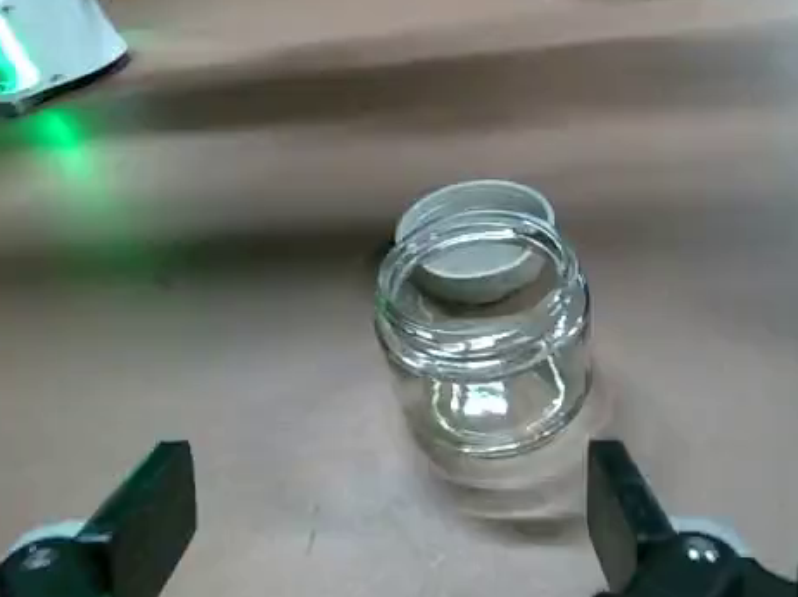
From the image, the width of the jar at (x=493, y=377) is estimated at 78 millimetres.
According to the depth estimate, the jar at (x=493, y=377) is 236 millimetres from the camera.
